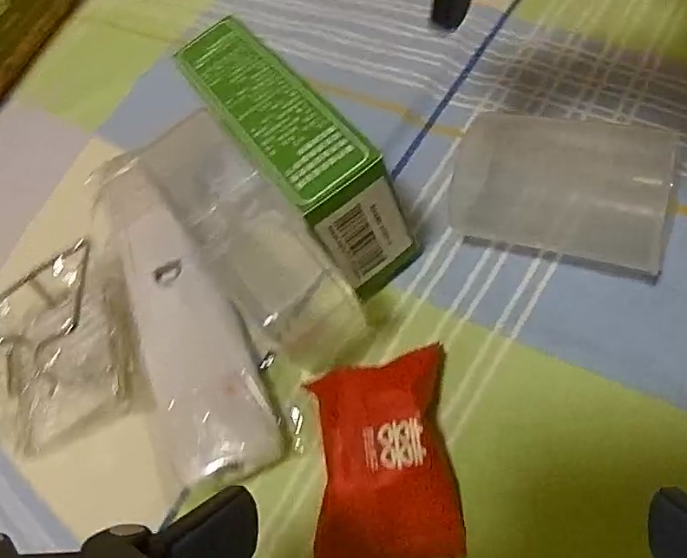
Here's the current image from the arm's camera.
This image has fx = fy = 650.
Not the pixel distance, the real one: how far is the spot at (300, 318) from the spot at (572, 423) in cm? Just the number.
8.8
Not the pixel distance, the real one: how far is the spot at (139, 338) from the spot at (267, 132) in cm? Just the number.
9.6
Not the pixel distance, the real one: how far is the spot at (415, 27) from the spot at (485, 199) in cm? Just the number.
11.9
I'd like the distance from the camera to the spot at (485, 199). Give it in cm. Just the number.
21.6
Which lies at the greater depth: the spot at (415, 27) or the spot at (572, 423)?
spot at (415, 27)
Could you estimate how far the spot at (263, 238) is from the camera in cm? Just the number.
18.7
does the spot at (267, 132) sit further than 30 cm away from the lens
No
